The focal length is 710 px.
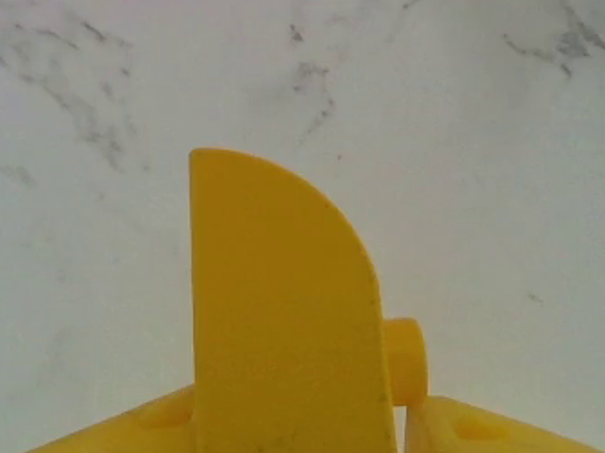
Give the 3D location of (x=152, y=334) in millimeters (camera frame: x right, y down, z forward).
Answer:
(-25, 18, 124)

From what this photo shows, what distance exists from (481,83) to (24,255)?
88 millimetres

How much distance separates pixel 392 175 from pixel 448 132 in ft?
0.04

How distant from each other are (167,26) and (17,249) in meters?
0.05

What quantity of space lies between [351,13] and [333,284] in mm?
72

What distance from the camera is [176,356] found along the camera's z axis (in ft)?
0.40

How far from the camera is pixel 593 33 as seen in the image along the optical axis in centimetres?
12.2

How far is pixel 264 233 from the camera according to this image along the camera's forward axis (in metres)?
0.08

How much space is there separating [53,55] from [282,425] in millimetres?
98

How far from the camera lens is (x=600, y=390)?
111 mm

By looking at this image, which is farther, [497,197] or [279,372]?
[497,197]

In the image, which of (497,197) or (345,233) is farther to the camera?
(497,197)

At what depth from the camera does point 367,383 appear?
0.07m

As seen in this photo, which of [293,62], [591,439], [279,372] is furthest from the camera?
[293,62]

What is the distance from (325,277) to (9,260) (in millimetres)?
79

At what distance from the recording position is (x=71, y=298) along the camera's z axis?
12.8cm

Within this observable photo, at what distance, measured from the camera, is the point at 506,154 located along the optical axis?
120 millimetres

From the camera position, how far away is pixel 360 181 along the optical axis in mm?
124

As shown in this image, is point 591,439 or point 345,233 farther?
point 591,439

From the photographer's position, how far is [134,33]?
13.7cm

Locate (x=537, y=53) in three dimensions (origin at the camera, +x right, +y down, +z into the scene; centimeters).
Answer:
(4.2, -3.1, 12.3)

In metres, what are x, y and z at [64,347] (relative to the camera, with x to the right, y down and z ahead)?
(-0.041, 0.021, 0.127)

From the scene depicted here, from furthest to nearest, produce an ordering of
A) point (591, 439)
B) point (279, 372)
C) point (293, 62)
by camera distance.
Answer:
point (293, 62) > point (591, 439) > point (279, 372)
